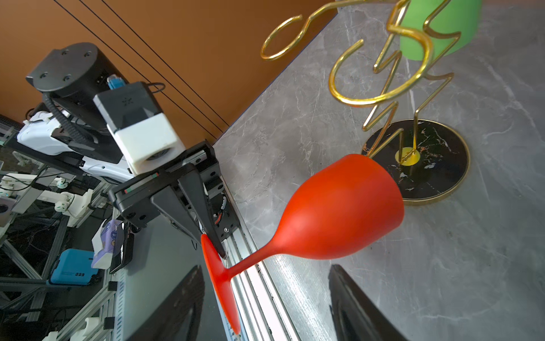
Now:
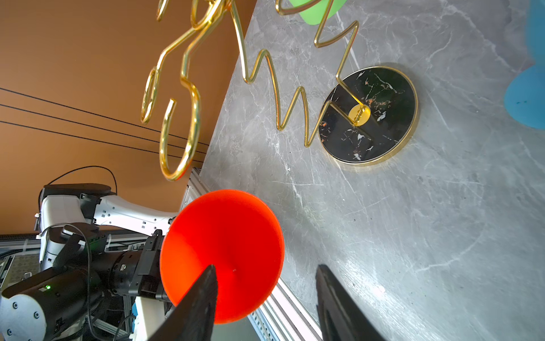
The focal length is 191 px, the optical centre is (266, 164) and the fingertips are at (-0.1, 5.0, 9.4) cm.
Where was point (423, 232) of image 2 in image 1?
[439, 283]
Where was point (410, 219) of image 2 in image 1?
[429, 266]
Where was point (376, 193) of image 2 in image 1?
[401, 232]
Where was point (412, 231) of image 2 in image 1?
[428, 278]
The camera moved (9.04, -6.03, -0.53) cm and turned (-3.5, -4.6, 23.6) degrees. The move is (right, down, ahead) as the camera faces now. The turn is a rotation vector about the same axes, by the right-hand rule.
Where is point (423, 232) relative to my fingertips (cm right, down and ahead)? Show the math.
Same point in image 1: (439, 283)
Lens distortion: small
With the camera's turn undone = (439, 283) rotated by (3.5, 4.6, -23.6) degrees = (498, 191)
Shift in x = 498 - 423 = 75 px
Pixels from centre = 498 - 266 = 232 px
Depth = (focal length * move right - pixels from centre * move ahead) / shift = (191 * 9.04 - 232 * (-0.53)) / 75 = (1726.64 - (-122.96)) / 75 = 1849.6 / 75 = 24.7 cm
Right of the camera: about 20.3 cm
Down from the camera: about 8.2 cm
Offset = (right, down, depth) - fingertips = (20.3, 8.2, 24.7) - (-0.1, 5.0, 9.4) = (20.4, 3.2, 15.3) cm
Between the fingers? no
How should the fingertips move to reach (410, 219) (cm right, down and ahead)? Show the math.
Same point in image 1: (429, 266)
Lens distortion: small
With the camera's turn undone = (429, 266) rotated by (3.5, 4.6, -23.6) degrees = (481, 179)
Shift in x = 481 - 410 = 71 px
Pixels from centre = 481 - 266 = 215 px
Depth = (focal length * move right - pixels from centre * move ahead) / shift = (191 * 9.04 - 215 * (-0.53)) / 71 = (1726.64 - (-113.95)) / 71 = 1840.59 / 71 = 25.9 cm
Right of the camera: about 19.6 cm
Down from the camera: about 6.9 cm
Offset = (right, down, depth) - fingertips = (19.6, 6.9, 25.9) - (-0.1, 5.0, 9.4) = (19.7, 1.9, 16.5) cm
Between the fingers? no
